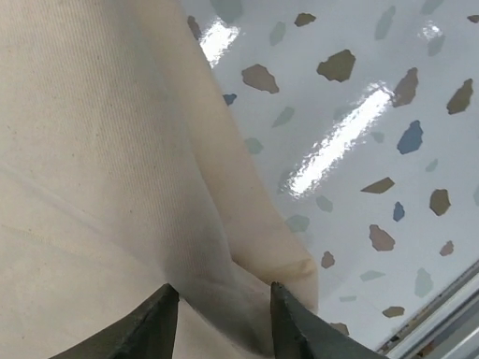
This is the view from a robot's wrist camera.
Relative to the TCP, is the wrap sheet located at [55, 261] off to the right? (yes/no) No.
